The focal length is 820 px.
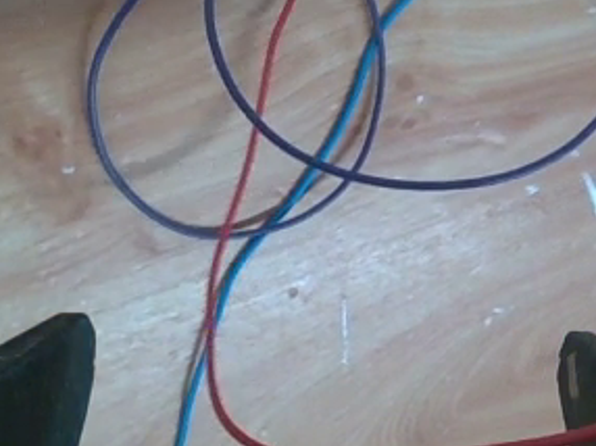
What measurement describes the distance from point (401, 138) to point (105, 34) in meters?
0.08

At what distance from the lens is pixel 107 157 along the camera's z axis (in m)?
0.19

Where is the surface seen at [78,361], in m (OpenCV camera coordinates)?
(-0.039, 0.025, 0.145)

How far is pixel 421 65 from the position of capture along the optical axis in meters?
0.21

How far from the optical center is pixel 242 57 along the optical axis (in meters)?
0.19

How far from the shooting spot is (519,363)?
268mm

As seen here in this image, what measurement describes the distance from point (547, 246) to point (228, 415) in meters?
0.11

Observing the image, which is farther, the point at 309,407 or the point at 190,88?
the point at 309,407

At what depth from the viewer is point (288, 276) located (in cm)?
22.0

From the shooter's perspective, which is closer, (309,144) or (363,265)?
(309,144)

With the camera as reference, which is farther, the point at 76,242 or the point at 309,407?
the point at 309,407

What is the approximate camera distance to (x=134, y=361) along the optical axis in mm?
210

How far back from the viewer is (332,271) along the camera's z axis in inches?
8.86

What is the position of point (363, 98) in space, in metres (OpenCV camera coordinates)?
(0.017, -0.032, 0.210)

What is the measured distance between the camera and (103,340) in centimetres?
20.5

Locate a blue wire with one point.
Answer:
(186, 419)

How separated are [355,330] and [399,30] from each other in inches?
3.36

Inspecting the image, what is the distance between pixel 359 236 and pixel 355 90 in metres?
0.04
